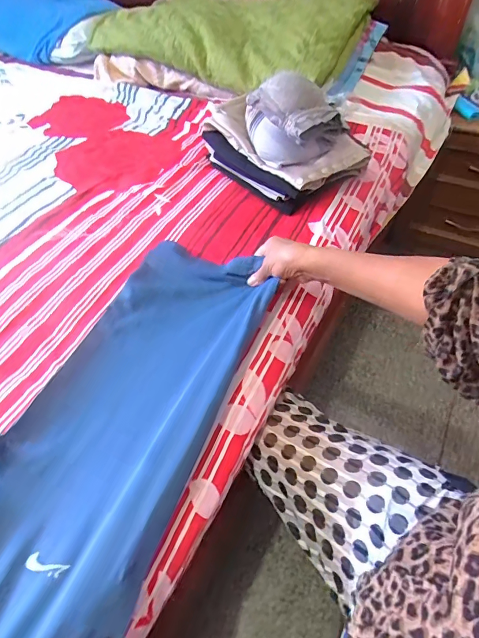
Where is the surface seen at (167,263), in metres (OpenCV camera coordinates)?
(-0.116, -0.090, 0.637)

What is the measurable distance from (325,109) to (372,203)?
212 millimetres

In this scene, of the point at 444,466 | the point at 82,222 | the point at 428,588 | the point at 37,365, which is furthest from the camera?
the point at 444,466

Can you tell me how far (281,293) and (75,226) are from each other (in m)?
0.399

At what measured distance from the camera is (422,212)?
1258 mm

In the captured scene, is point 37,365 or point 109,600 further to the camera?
point 37,365

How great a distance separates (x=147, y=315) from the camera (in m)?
0.580

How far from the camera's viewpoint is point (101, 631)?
13.02 inches

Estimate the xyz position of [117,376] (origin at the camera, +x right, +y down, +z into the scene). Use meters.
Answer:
(-0.163, 0.077, 0.530)

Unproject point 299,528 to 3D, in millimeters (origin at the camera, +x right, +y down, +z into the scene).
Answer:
(76, 264, 500)

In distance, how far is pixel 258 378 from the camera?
54.1cm

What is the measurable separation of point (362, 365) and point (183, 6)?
3.754 feet

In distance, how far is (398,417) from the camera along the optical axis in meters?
1.002

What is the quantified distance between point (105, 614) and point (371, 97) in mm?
1198

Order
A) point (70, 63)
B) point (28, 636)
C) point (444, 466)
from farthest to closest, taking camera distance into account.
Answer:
point (70, 63)
point (444, 466)
point (28, 636)

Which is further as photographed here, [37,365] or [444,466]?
[444,466]

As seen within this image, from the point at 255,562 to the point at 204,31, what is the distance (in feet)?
4.118

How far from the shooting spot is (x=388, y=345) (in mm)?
1107

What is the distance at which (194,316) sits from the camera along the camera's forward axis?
58.8 cm

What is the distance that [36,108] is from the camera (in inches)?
42.22

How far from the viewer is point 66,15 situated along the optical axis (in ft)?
4.075

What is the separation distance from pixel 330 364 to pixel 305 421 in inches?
23.15

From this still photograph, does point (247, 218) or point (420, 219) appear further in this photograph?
point (420, 219)
